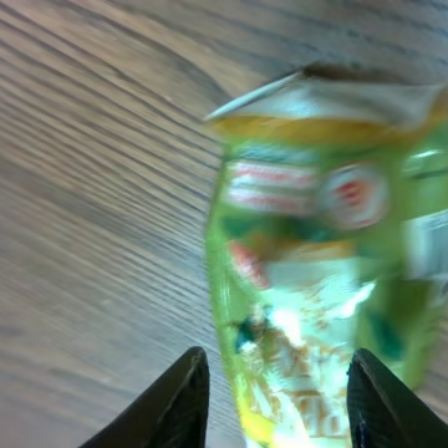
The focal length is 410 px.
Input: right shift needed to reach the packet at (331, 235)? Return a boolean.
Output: True
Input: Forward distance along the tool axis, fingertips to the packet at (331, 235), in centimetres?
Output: 2.6
